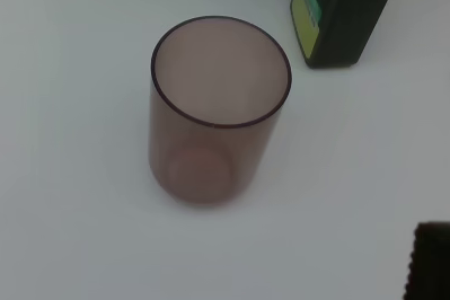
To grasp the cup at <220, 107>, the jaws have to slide right.
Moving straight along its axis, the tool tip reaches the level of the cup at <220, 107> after 26.1 cm.
